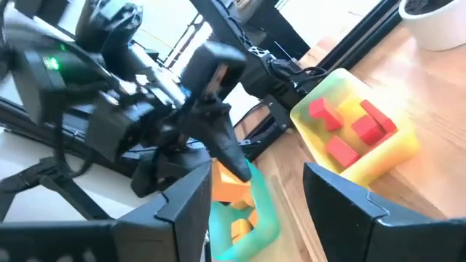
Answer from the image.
The move that takes the tool tip to the orange block at pixel (230, 188), in its own frame, is 17 mm left, 71 mm down and 91 mm forward.
The horizontal offset in the image from the tool tip to the translucent yellow tray at pixel (342, 88) is 185 mm right.
